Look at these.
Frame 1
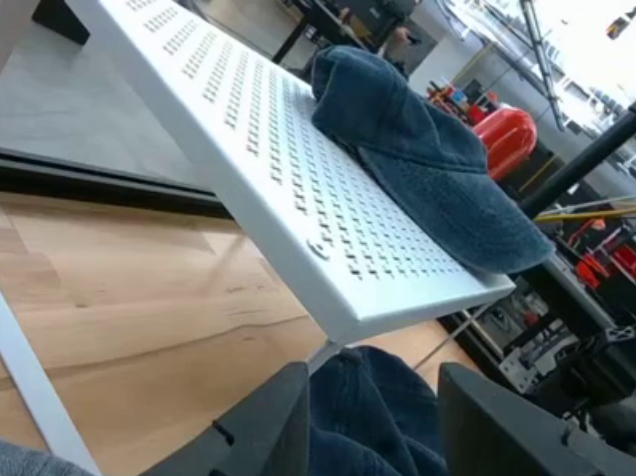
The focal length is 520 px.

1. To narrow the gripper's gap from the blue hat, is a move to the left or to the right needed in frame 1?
right
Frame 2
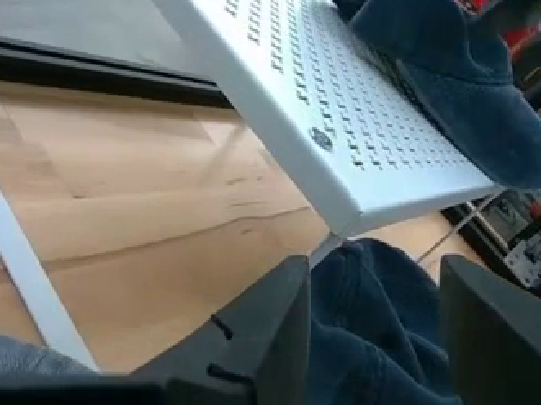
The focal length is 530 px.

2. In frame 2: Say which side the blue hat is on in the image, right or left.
right
